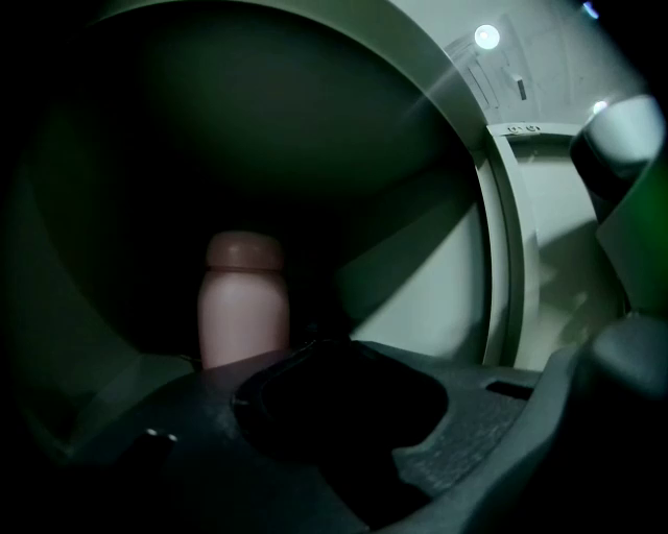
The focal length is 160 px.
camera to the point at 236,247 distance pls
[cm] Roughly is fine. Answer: 10 centimetres or so.
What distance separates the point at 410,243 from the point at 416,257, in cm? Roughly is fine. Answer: Best guess: 2 centimetres.
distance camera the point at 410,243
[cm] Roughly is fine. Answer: 18 centimetres.
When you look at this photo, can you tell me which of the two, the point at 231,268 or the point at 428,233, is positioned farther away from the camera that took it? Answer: The point at 428,233 is more distant.
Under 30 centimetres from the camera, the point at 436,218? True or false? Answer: true
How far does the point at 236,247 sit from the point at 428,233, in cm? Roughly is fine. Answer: Best guess: 19 centimetres.
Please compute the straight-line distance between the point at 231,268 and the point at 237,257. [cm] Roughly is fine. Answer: The distance is about 1 centimetre.
